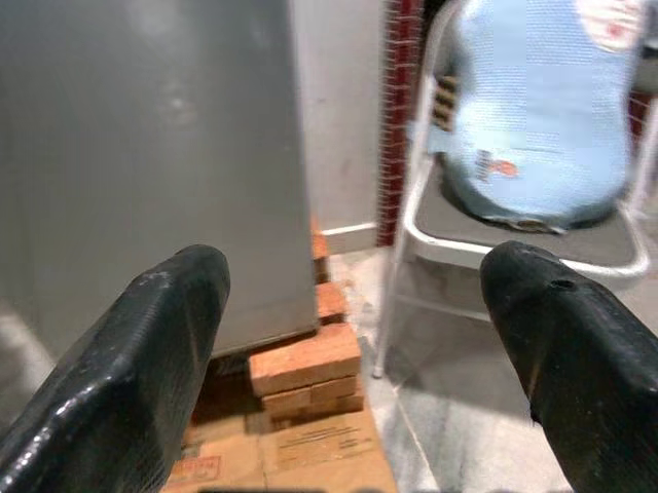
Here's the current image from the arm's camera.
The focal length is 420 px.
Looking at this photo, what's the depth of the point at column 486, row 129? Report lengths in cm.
72.7 cm

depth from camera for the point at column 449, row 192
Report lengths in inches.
31.7 in

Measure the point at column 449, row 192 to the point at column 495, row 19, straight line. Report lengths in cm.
30.7 cm

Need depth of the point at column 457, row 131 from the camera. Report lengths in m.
0.754 m

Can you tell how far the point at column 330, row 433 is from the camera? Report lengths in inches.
34.0 in

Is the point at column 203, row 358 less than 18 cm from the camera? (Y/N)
Y

